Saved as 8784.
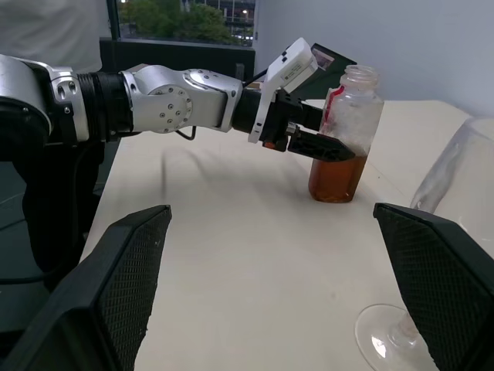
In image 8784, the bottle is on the right.
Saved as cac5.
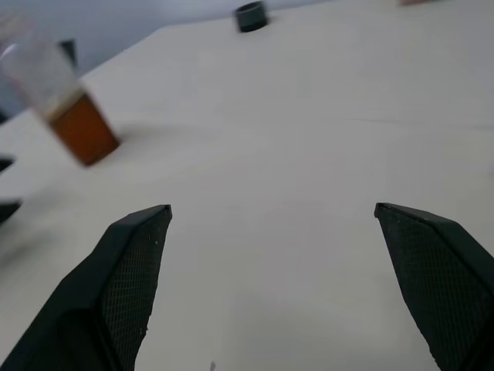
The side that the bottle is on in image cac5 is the left.
